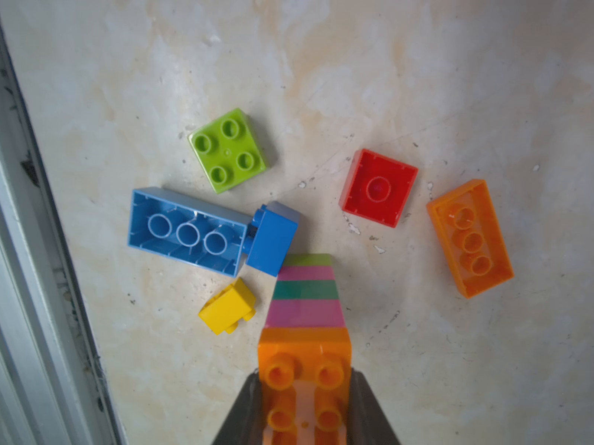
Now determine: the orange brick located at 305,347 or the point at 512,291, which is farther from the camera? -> The point at 512,291
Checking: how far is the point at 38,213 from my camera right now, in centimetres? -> 17.6 centimetres
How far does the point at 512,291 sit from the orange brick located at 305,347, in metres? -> 0.173 metres
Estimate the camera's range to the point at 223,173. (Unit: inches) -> 5.5 inches
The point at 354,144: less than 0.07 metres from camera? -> No
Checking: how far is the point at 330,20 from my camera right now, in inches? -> 5.5 inches
